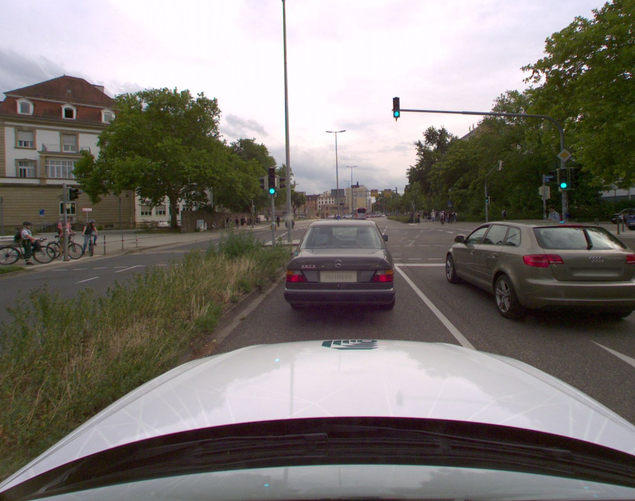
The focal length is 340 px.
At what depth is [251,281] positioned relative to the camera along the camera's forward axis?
6557 mm

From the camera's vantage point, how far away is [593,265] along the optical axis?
4103 mm

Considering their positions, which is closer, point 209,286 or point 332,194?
point 209,286

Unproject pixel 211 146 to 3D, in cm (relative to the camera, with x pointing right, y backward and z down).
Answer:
(-1228, -3959, -1209)

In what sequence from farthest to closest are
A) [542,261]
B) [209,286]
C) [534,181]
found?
[534,181], [209,286], [542,261]

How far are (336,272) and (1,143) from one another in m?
58.4

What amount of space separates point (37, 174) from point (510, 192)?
62.2 meters

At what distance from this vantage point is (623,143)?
14.5m

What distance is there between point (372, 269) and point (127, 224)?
52.3 m

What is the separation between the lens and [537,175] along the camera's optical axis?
123 feet

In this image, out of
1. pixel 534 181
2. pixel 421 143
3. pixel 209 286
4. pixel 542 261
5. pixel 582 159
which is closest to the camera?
pixel 542 261

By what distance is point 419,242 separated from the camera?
673 inches

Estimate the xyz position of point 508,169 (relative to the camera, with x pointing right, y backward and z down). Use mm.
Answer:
(22817, -37674, -9416)

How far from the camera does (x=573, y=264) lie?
414 cm

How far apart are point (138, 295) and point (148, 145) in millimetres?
40708

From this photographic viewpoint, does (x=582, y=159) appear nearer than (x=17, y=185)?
Yes

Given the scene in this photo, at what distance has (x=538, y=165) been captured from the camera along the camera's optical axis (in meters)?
32.6

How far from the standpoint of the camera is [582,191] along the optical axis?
3354 cm

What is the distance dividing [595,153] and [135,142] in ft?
124

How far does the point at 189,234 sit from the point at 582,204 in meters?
41.2

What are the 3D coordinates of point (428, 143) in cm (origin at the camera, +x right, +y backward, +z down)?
(2215, -6316, -2076)

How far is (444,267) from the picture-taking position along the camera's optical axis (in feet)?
30.5
